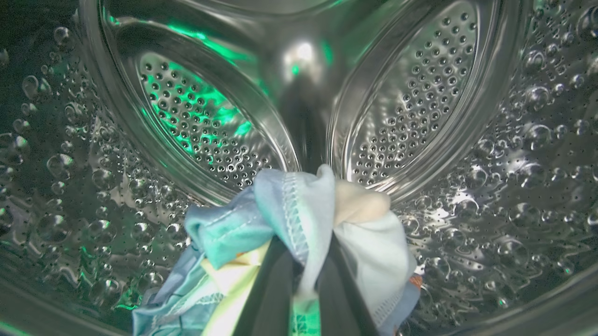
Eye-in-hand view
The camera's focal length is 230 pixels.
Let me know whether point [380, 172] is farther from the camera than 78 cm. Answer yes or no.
No.
